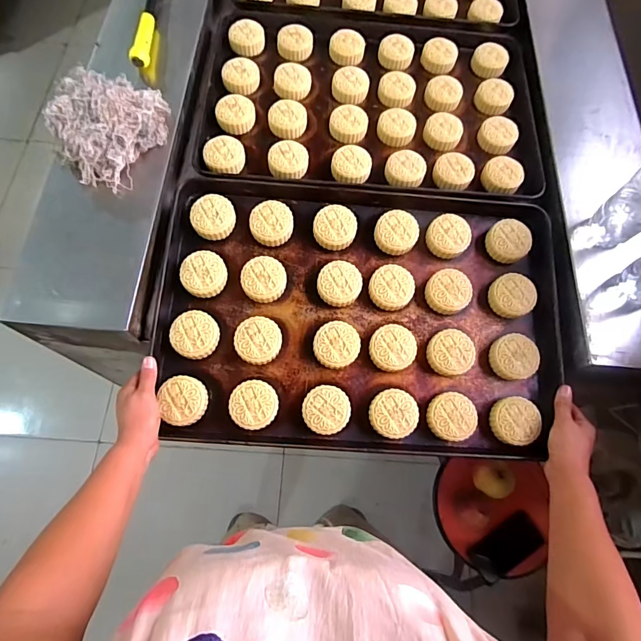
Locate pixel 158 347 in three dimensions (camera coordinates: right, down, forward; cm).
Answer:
(-23.1, 3.9, 59.4)

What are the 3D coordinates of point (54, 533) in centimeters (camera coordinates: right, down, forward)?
(-24.7, 19.9, 38.7)

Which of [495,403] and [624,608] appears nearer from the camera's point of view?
[624,608]

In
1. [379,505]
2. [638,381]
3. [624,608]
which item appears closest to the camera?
[624,608]

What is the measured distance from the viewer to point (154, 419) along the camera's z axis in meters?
0.527

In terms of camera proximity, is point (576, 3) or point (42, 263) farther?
point (576, 3)

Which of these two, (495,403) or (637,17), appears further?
(637,17)

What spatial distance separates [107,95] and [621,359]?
86.1cm

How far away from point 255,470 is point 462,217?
102.4cm

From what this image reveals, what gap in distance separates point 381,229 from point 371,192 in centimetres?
6.9

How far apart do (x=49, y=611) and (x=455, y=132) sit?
831 mm

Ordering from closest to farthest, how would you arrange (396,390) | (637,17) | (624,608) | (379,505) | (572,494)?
1. (624,608)
2. (572,494)
3. (396,390)
4. (379,505)
5. (637,17)

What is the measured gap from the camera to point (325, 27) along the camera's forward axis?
82.4 centimetres

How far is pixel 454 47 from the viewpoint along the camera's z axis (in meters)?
0.801

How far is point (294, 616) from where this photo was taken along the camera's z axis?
0.929 ft

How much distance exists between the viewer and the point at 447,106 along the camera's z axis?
77.2cm

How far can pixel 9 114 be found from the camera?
5.636ft

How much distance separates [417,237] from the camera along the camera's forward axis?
0.652 m

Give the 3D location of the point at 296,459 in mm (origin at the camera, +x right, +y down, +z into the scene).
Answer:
(-78, 462, 1369)

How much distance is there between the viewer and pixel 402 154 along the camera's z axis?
70.6 centimetres

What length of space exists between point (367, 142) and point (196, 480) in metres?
1.091

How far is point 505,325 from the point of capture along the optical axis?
64.3cm

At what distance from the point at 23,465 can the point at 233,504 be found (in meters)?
0.730
